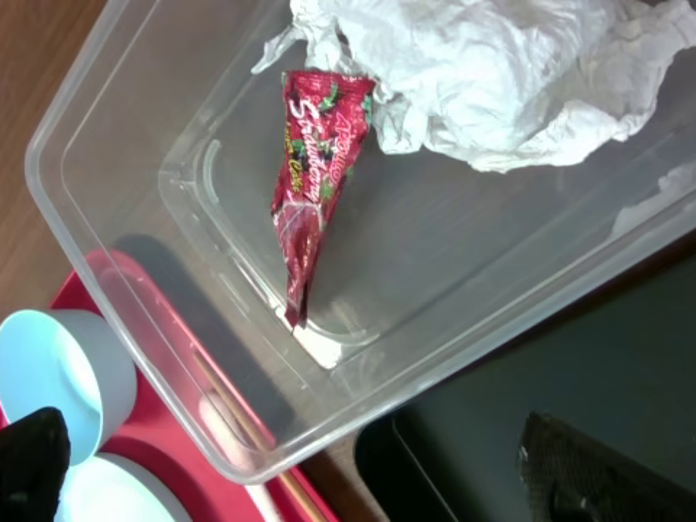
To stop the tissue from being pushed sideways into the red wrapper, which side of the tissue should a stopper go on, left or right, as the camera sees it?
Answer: left
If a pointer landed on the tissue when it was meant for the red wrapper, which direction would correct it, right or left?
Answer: left
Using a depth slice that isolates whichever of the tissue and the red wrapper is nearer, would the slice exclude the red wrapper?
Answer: yes
